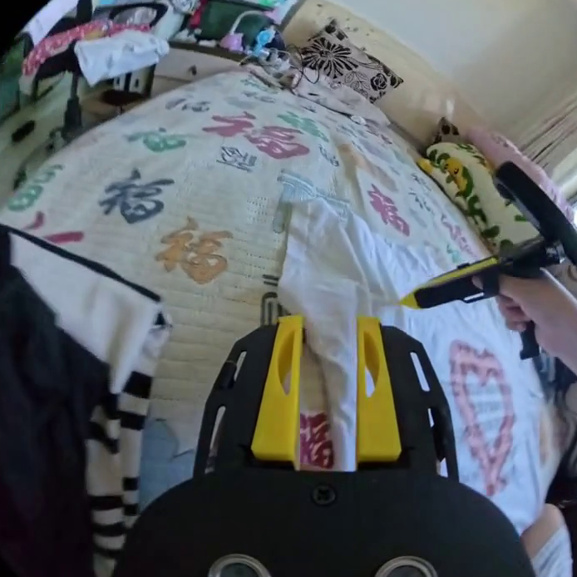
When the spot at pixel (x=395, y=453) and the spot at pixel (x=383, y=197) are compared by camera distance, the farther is the spot at pixel (x=383, y=197).
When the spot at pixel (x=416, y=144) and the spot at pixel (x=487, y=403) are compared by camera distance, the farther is the spot at pixel (x=416, y=144).
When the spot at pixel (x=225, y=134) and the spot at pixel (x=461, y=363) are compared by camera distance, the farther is the spot at pixel (x=225, y=134).
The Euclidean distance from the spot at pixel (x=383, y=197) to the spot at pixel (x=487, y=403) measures 48.7 cm.
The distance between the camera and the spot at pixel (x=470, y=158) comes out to 97.0 cm.
